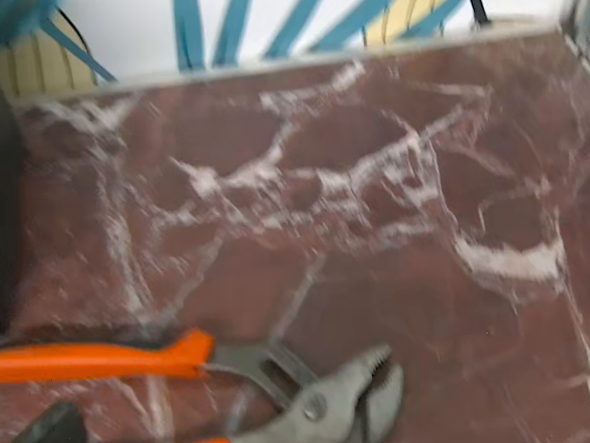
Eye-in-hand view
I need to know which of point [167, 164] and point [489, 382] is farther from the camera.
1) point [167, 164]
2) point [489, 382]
1
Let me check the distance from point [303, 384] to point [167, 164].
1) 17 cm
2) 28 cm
1
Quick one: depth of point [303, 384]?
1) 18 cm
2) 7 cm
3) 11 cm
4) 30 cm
4
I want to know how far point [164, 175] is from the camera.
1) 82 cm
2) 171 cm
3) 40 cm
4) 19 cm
3
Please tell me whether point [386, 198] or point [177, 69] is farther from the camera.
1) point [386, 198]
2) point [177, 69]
2
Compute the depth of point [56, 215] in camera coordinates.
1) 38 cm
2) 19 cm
1
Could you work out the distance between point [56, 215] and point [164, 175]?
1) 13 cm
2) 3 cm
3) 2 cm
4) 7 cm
4
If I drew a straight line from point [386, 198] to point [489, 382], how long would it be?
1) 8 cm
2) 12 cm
2
